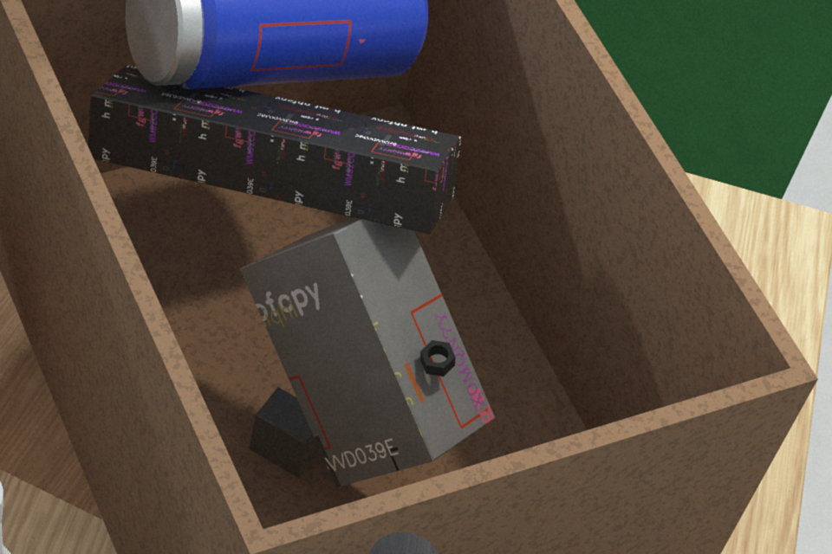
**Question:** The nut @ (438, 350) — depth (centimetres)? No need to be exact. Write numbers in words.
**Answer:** One hundred eleven centimetres

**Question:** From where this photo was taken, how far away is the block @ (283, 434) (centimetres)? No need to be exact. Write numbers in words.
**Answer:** One hundred nineteen centimetres

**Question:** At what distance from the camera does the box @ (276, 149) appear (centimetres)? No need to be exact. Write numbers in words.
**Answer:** One hundred eleven centimetres

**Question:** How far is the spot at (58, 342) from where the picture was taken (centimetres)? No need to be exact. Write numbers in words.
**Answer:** One hundred seventeen centimetres

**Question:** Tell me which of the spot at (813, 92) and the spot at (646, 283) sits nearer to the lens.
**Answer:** The spot at (646, 283)

